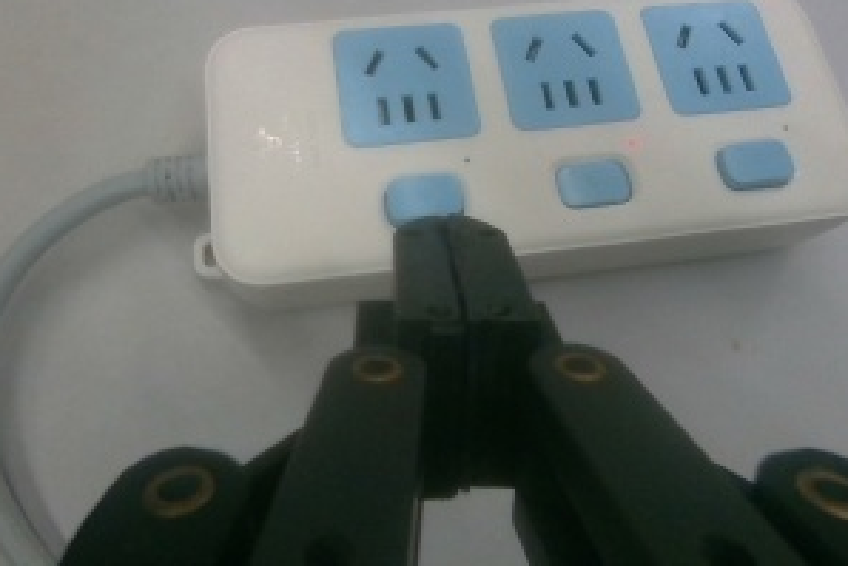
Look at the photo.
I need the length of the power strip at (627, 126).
6 inches.
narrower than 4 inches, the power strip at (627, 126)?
Yep.
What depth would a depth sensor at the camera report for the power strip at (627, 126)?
6 inches.
